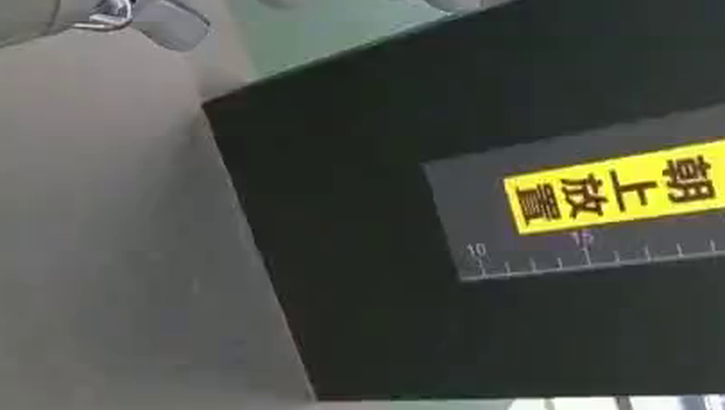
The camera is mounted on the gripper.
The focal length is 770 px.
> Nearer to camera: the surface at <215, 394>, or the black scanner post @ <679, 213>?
Going with the black scanner post @ <679, 213>.
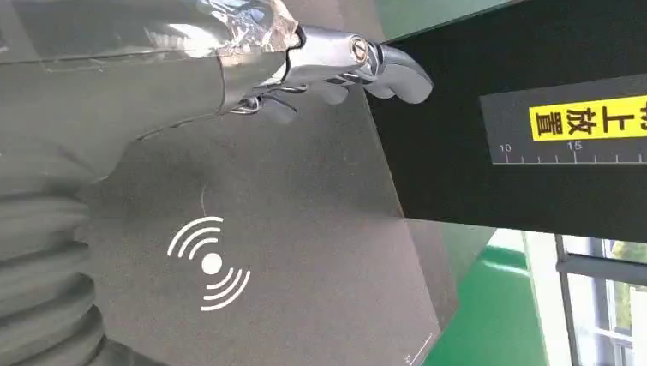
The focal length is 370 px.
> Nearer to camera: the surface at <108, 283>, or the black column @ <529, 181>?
Going with the surface at <108, 283>.
